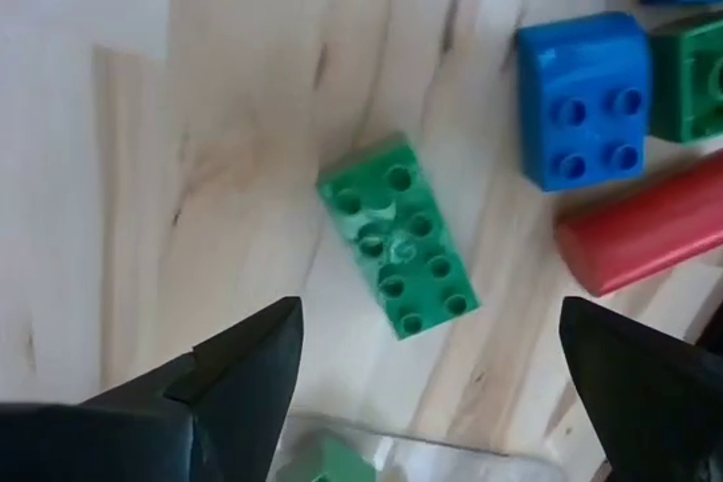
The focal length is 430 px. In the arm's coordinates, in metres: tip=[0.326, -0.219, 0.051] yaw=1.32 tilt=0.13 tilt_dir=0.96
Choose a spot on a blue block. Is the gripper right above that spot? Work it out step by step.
Blue block: at (584, 55)
Where the gripper would land: (409, 260)
Error right in the image ≈ 0.048 m
Error up in the image ≈ 0.061 m
Image right, in the arm's axes = (cos(yaw), sin(yaw)) = (cos(1.32), sin(1.32)) = (0.248, 0.969)
Image up, in the arm's axes = (-sin(yaw), cos(yaw)) = (-0.969, 0.248)
Move = error right · image right + error up · image up = 0.048 · (0.248, 0.969) + 0.061 · (-0.969, 0.248) = (-0.047, 0.062) m
Target = tip + move = (0.326, -0.219) + (-0.047, 0.062) = (0.279, -0.157) m
Distance to move = √((-0.047)² + 0.062²) = 0.078 m
Lined up (within 0.02 m)? 0.078 ≥ 0.02, so no
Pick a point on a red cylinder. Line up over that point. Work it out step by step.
Red cylinder: at (621, 241)
Where the gripper would land: (409, 260)
Error right in the image ≈ 0.070 m
Error up in the image ≈ 0.005 m
Image right, in the arm's axes = (cos(yaw), sin(yaw)) = (cos(1.32), sin(1.32)) = (0.248, 0.969)
Image up, in the arm's axes = (-sin(yaw), cos(yaw)) = (-0.969, 0.248)
Move = error right · image right + error up · image up = 0.070 · (0.248, 0.969) + 0.005 · (-0.969, 0.248) = (0.013, 0.069) m
Target = tip + move = (0.326, -0.219) + (0.013, 0.069) = (0.339, -0.150) m
Distance to move = √(0.013² + 0.069²) = 0.070 m
Lined up already (within 0.02 m)? 0.070 ≥ 0.02, so no
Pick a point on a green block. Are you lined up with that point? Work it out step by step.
Green block: at (375, 193)
Where the gripper would land: (409, 260)
Error right in the image ≈ -0.010 m
Error up in the image ≈ 0.023 m
Image right, in the arm's axes = (cos(yaw), sin(yaw)) = (cos(1.32), sin(1.32)) = (0.248, 0.969)
Image up, in the arm's axes = (-sin(yaw), cos(yaw)) = (-0.969, 0.248)
Move = error right · image right + error up · image up = -0.010 · (0.248, 0.969) + 0.023 · (-0.969, 0.248) = (-0.025, -0.004) m
Target = tip + move = (0.326, -0.219) + (-0.025, -0.004) = (0.301, -0.223) m
Distance to move = √((-0.025)² + (-0.004)²) = 0.025 m
Lined up (within 0.02 m)? 0.025 ≥ 0.02, so no
